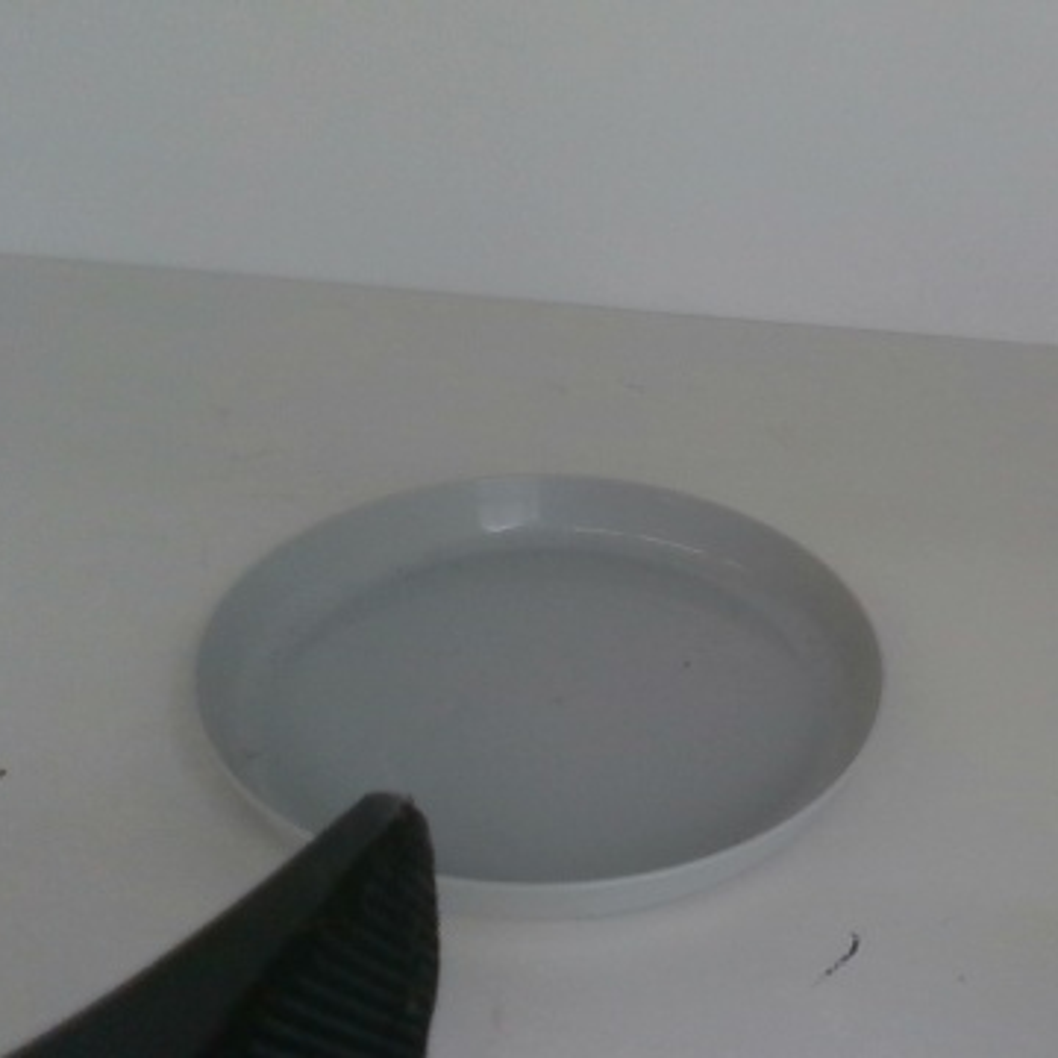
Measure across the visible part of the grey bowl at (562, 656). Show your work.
Physical size ≈ 18.5 cm
Edge pixels: (201, 696), (877, 696)
Apparent size = 877 − 201 = 676 px
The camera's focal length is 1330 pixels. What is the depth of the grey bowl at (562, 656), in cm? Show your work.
Distance from the camera = focal length × physical size / apparent size = 1330 × 18.5 / 676 = 36.4 cm
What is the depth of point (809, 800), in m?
0.342
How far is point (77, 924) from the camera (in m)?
0.303
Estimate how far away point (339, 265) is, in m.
0.635
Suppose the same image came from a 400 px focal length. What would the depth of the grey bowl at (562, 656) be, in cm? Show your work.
Distance from the camera = focal length × physical size / apparent size = 400 × 18.5 / 676 = 10.9 cm
